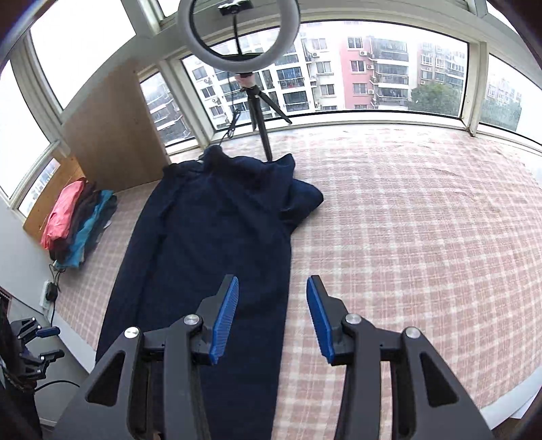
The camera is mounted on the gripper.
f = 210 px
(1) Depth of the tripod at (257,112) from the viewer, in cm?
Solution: The camera is separated from the tripod at (257,112) by 41.1 cm.
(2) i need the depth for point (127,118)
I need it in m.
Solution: Looking through the camera, point (127,118) is about 0.421 m away.
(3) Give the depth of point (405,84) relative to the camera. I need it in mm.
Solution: Measured from the camera, point (405,84) is 381 mm away.
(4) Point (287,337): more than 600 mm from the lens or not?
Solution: Nope
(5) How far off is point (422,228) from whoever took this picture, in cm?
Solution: In this image, the depth of point (422,228) is roughly 27.1 cm.
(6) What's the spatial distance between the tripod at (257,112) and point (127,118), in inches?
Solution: The distance separating the tripod at (257,112) and point (127,118) is roughly 14.8 in.
